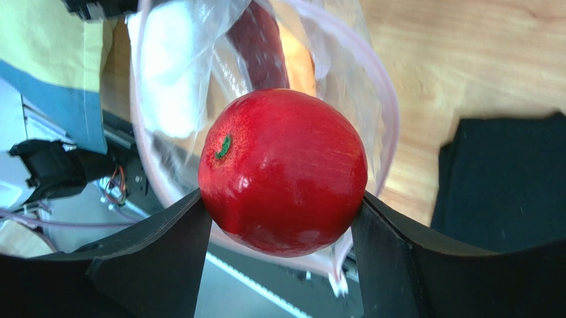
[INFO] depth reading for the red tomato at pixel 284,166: 4 inches
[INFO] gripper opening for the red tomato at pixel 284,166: 3 inches
